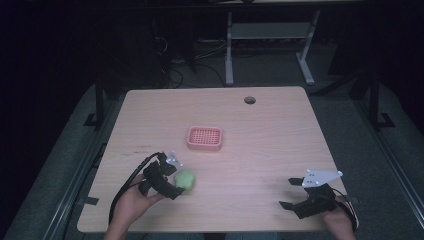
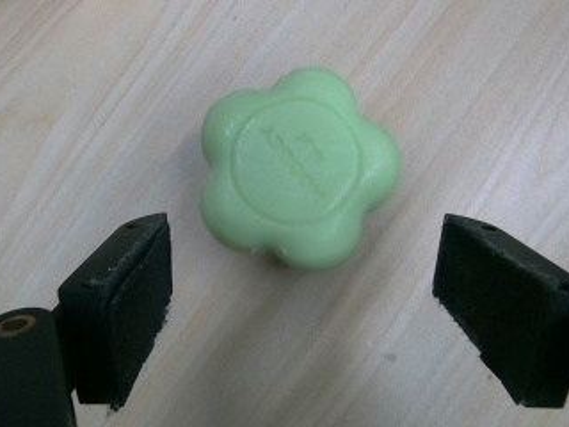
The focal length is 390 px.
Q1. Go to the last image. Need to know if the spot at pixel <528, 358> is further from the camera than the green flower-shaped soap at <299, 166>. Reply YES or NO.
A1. NO

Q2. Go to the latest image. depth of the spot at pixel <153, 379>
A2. approx. 5.6 inches

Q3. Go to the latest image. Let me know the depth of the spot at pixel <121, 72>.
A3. approx. 6.1 inches

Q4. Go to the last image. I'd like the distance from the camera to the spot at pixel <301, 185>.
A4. approx. 4.5 inches

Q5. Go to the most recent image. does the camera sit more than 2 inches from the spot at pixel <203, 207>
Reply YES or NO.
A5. YES

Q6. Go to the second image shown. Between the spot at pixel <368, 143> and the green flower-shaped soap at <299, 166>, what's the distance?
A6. approx. 0.9 inches

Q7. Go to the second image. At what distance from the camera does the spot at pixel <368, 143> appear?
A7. approx. 4.6 inches

